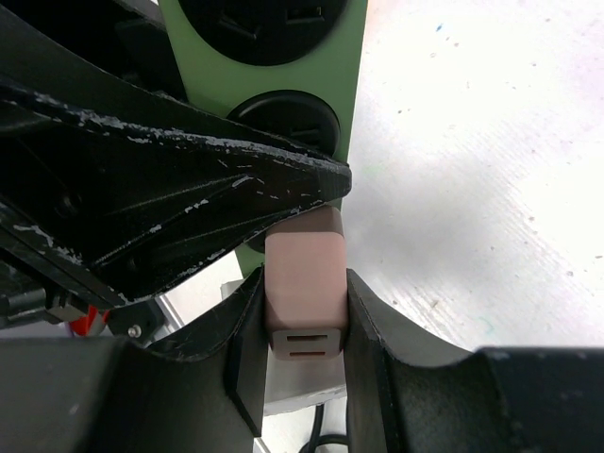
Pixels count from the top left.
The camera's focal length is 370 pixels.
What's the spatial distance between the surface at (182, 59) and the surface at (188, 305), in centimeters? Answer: about 32.8 cm
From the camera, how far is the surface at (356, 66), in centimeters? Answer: about 9.1 cm
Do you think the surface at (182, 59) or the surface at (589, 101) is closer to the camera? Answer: the surface at (182, 59)
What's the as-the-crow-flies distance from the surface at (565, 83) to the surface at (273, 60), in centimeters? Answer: about 23.2 cm
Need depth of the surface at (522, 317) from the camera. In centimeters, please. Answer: about 24.9 cm
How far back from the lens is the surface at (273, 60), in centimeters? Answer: about 8.7 cm
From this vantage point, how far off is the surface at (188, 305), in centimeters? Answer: about 37.8 cm
